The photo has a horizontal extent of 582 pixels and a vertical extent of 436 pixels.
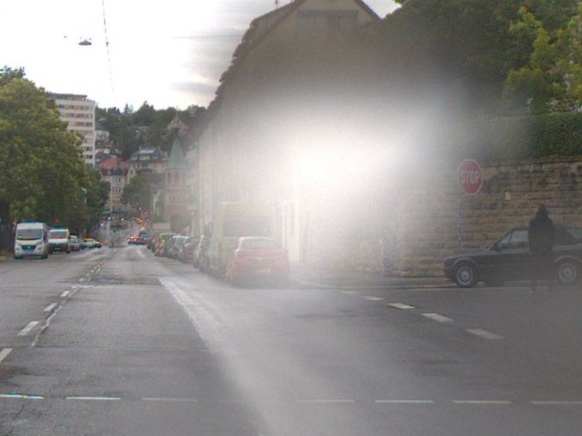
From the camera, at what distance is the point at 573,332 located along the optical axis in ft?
64.8

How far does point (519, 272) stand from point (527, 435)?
2188 centimetres

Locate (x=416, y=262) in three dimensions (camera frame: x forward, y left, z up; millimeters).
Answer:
(39977, -3576, -1228)

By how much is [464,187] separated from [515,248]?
13.3 ft

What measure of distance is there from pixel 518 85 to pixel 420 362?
24.0 metres

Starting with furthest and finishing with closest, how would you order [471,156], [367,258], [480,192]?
[367,258] > [471,156] > [480,192]

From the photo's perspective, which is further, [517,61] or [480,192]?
[517,61]

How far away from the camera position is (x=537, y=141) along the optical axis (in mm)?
38177

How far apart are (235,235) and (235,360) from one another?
29.5m

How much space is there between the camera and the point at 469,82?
139 feet

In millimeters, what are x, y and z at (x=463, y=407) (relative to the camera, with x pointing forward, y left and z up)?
(12528, -1540, -1617)

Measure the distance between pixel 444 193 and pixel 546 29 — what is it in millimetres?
5890

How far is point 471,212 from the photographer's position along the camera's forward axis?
38947mm

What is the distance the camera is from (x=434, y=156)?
132 ft

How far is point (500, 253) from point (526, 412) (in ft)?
67.9

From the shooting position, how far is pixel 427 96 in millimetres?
41148

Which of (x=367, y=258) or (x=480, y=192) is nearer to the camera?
(x=480, y=192)

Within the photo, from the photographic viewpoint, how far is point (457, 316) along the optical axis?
2309cm

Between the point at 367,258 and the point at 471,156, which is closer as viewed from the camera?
the point at 471,156

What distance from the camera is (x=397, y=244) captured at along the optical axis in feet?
136

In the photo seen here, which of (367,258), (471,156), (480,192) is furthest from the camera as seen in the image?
(367,258)

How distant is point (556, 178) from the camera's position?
1475 inches

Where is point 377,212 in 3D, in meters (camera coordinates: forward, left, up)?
(45.34, -2.80, 0.16)
